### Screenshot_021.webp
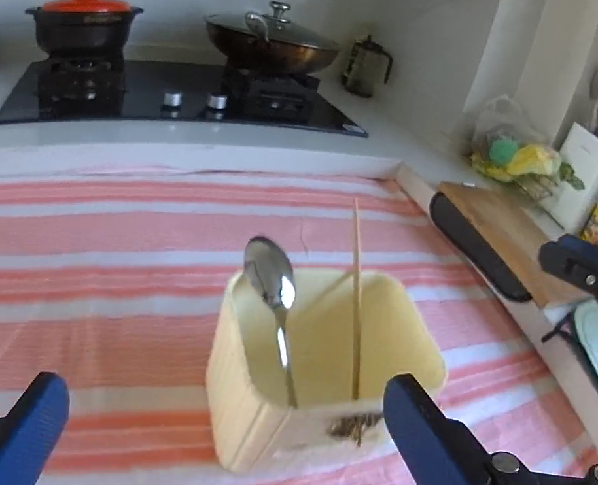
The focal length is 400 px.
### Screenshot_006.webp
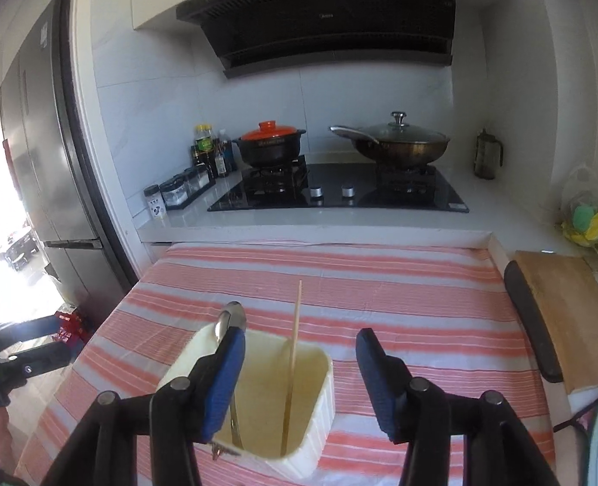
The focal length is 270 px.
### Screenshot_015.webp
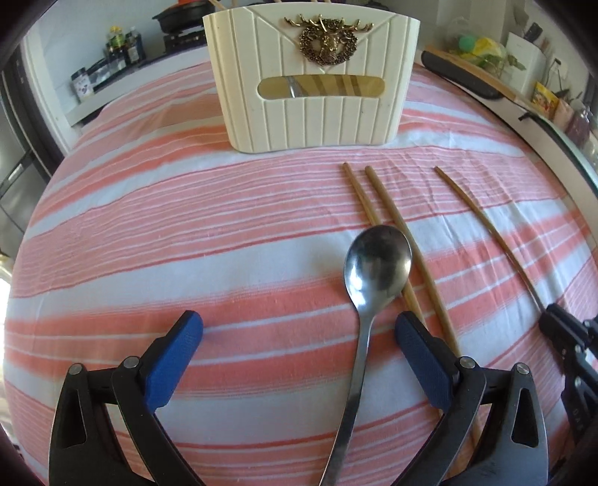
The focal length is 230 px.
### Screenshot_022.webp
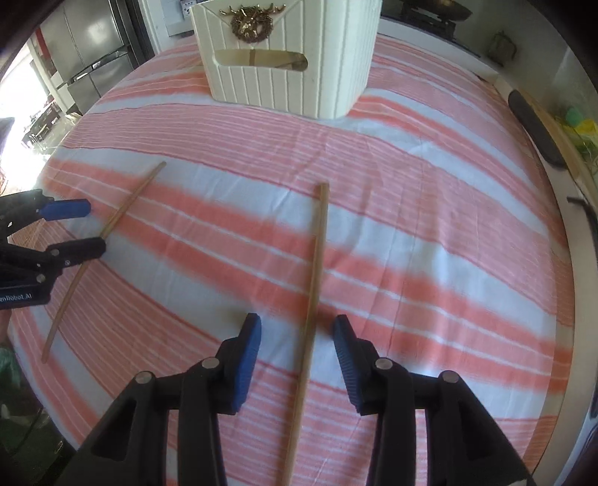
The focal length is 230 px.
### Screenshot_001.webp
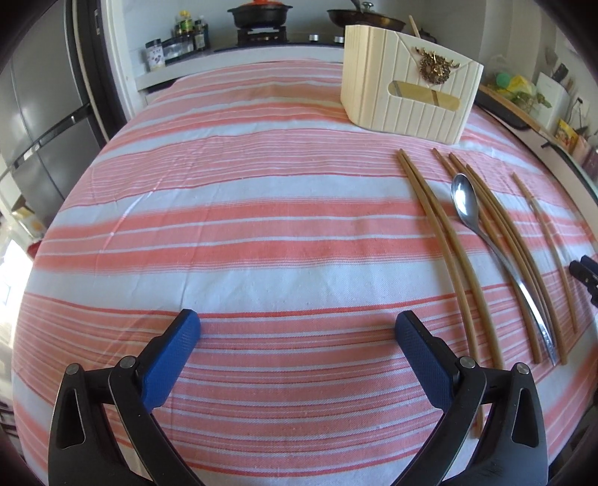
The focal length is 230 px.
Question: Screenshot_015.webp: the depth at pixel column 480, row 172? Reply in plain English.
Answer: It's roughly 175 mm from the lens.

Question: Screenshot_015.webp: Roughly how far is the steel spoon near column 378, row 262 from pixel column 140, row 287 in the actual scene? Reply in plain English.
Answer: 140 mm or so.

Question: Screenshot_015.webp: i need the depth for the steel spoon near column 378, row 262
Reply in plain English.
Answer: The depth is 107 mm.

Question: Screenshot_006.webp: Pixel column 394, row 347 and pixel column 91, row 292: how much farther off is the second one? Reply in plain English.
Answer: Around 658 mm deeper.

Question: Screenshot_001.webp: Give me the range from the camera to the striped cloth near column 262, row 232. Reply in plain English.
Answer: 142 mm or so.

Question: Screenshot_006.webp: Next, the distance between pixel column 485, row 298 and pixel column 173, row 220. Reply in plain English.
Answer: It comes to 858 mm.

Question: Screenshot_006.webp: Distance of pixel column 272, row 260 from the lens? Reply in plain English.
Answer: It's roughly 605 mm from the lens.

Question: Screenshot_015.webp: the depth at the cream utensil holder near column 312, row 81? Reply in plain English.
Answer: About 134 mm from the camera.

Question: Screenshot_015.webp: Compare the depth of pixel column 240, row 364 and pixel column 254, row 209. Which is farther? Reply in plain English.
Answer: Pixel column 254, row 209 is further away.

